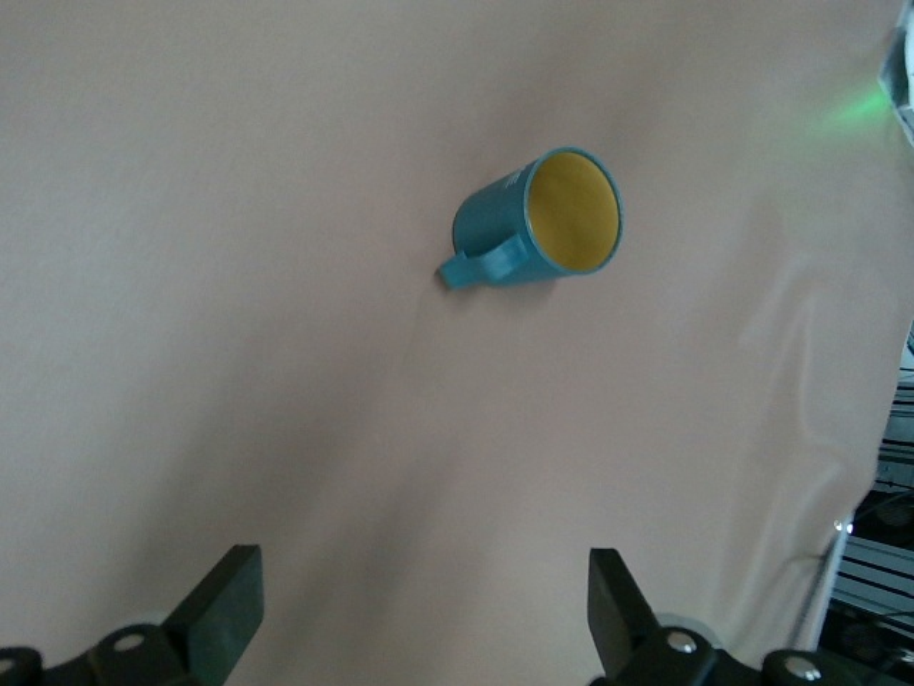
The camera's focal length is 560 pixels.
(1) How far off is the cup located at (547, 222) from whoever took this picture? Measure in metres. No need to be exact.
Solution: 0.39
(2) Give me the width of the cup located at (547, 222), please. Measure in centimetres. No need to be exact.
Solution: 7
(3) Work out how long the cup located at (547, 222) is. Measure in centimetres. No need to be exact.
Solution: 12
